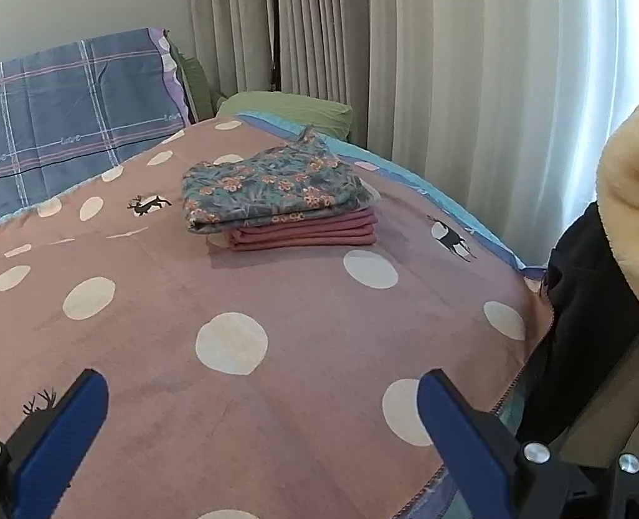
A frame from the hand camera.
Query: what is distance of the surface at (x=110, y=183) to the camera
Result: about 81.1 centimetres
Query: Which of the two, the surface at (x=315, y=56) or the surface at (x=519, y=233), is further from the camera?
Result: the surface at (x=315, y=56)
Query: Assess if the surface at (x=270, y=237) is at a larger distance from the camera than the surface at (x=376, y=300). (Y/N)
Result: Y
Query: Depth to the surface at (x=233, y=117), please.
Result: about 94.9 centimetres
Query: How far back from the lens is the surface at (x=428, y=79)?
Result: about 96.1 centimetres
